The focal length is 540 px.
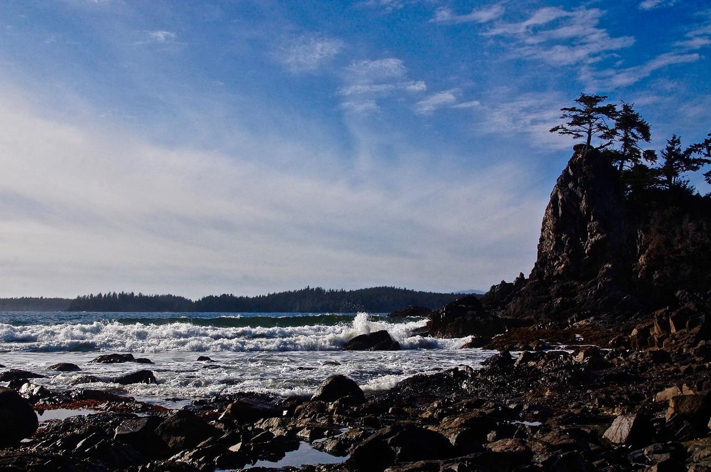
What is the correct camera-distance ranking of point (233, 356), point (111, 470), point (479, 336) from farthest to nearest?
point (479, 336)
point (233, 356)
point (111, 470)

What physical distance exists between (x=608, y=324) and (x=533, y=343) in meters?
12.5

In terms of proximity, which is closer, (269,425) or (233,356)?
(269,425)

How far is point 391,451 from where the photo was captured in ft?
27.0

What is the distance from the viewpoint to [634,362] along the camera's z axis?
1869 centimetres

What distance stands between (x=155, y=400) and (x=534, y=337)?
2719 centimetres

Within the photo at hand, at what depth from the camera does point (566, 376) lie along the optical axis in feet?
54.1

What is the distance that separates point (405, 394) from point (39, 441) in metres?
9.65

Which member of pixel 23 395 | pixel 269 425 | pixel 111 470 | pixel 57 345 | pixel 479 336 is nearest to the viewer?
pixel 111 470

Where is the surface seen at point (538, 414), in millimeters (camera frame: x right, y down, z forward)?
(4011, 3919, 11820)

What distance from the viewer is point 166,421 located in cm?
991

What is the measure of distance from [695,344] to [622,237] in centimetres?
3124

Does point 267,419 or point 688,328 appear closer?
point 267,419

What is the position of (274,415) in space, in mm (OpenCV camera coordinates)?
(-1879, 4184, 12539)

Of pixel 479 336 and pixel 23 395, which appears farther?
pixel 479 336

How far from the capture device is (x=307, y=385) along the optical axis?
58.6 ft

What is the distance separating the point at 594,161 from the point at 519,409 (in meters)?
45.3

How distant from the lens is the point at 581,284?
158 ft

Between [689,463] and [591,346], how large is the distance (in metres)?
20.7

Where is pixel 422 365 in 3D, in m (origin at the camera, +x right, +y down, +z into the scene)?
(2.92, 5.65, 23.55)

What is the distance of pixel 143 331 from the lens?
4169 cm

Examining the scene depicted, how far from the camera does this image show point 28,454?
24.1 feet

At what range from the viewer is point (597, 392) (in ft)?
46.7
